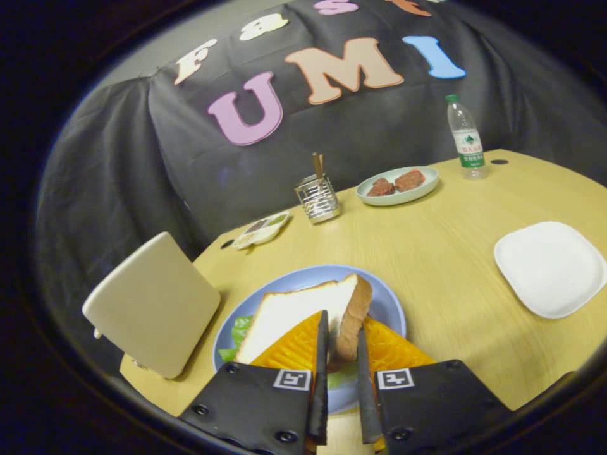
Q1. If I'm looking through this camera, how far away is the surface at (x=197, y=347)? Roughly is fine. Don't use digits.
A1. Twenty-three centimetres.

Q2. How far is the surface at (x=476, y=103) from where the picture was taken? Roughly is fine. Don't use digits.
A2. Forty-two centimetres.

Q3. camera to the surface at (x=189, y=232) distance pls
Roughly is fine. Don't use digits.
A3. Ninety centimetres.

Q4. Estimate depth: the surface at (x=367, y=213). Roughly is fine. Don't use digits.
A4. Forty-one centimetres.

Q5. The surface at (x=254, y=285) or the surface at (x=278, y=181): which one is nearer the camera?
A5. The surface at (x=254, y=285).

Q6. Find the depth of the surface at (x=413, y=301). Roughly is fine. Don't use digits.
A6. Seventeen centimetres.

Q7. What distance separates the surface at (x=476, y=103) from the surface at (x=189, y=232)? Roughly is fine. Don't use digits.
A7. One hundred thirty-eight centimetres.

